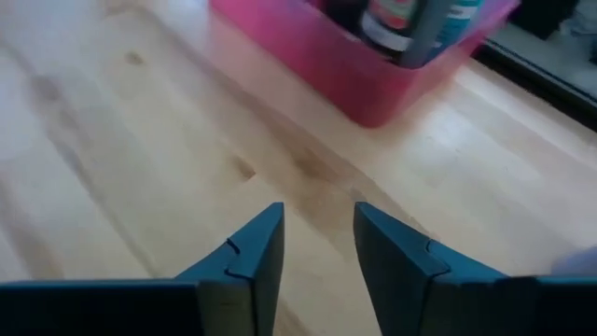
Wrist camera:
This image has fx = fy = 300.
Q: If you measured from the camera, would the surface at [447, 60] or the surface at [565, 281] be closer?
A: Of the surface at [447, 60] and the surface at [565, 281], the lower depth value goes to the surface at [565, 281].
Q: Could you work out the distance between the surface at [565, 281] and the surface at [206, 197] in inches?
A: The surface at [565, 281] and the surface at [206, 197] are 7.2 inches apart.
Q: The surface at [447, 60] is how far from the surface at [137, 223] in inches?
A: The real-world distance between the surface at [137, 223] and the surface at [447, 60] is approximately 9.7 inches.
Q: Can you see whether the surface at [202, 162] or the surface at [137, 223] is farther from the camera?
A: For the surface at [202, 162] versus the surface at [137, 223], the deeper object is the surface at [202, 162].
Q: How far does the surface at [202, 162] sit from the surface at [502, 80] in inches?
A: The actual distance between the surface at [502, 80] and the surface at [202, 162] is close to 12.1 inches.
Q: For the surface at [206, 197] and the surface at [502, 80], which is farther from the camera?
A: Of the surface at [206, 197] and the surface at [502, 80], the one with the larger depth is the surface at [502, 80].
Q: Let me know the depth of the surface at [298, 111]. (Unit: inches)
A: The surface at [298, 111] lies at roughly 9.8 inches from the camera.
